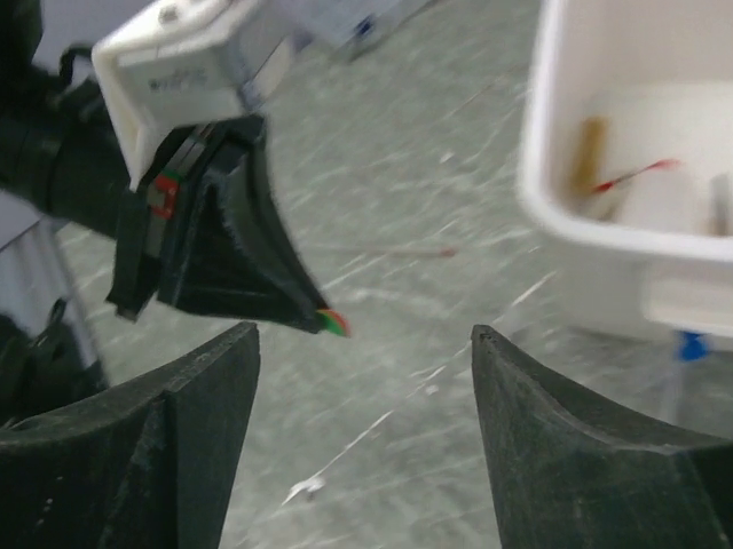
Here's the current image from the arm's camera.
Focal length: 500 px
Query: Where along the depth axis is the strip at pixel <337, 323>, counting from the camera?
Result: The strip at pixel <337, 323> appears at a camera distance of 27.2 centimeters.
Query: Distance, the strip at pixel <337, 323> to the white bin at pixel <599, 235>?
Result: Measured in 3D, the distance from the strip at pixel <337, 323> to the white bin at pixel <599, 235> is 14.3 centimeters.
Query: Judging by depth only, is the point at <362, 378> nearer to the viewer than the white bin at pixel <599, 235>? Write 1 for yes and 0 for no.
Result: 0
